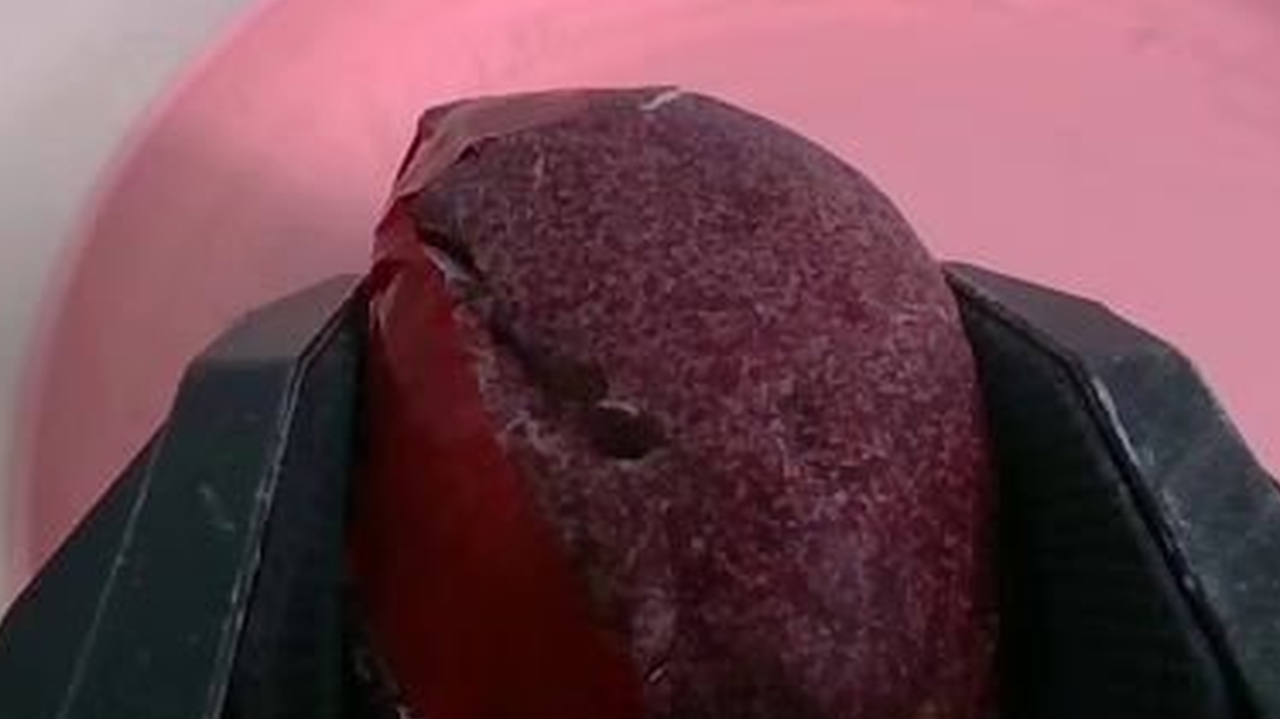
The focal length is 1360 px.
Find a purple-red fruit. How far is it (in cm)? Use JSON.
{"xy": [675, 583], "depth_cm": 7.0}
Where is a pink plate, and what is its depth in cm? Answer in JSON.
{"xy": [1155, 87], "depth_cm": 18.7}
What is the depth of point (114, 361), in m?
0.140
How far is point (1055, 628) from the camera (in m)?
0.074
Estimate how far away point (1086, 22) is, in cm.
19.5
